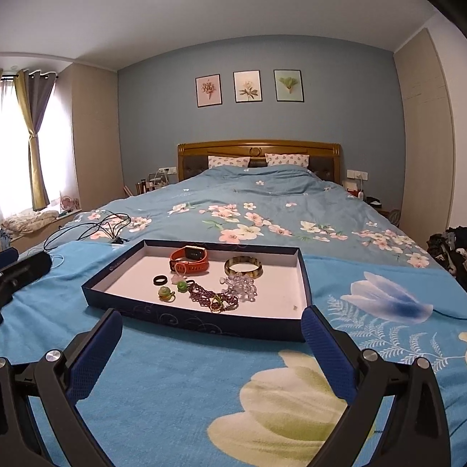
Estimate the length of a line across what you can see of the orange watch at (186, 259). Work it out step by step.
Real span ~ 6.8 cm
Endpoints: (169, 263), (207, 256)
Span in the image = sqrt((207 - 169)**2 + (263 - 256)**2) = 39 px
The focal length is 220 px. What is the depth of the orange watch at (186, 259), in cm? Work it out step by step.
Depth = focal length * real span / span in the image = 220 * 6.8 / 39 = 38.4 cm
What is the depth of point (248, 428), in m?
0.128
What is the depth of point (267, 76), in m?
1.775
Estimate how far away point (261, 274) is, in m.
0.345
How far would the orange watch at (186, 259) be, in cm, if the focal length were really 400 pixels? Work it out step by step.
Depth = focal length * real span / span in the image = 400 * 6.8 / 39 = 69.7 cm
